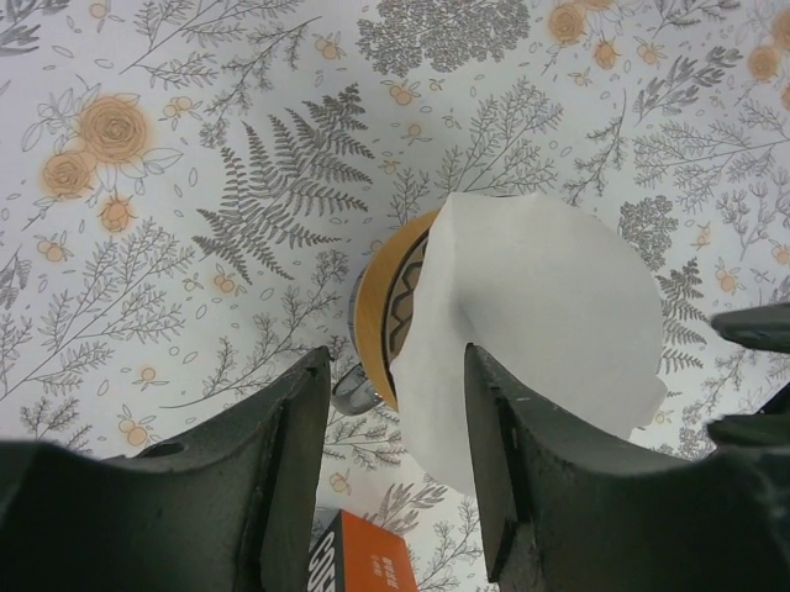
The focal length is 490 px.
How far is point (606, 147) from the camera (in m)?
0.373
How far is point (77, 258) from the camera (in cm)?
31.2
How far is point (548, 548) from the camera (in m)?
0.066
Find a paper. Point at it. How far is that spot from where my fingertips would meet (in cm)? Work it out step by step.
Where the fingertips would meet: pixel (395, 361), depth ≈ 14.9 cm
Paper: pixel (527, 280), depth ≈ 19.3 cm
Forward = object depth - fingertip depth = 19.3 - 14.9 = 4.4 cm
Right of the fingertips ≈ 5.2 cm
Down from the fingertips ≈ -2.6 cm
Straight-line distance = √(forward² + right² + down²) = √(4.4² + 5.2² + (-2.6)²) = 7.3 cm
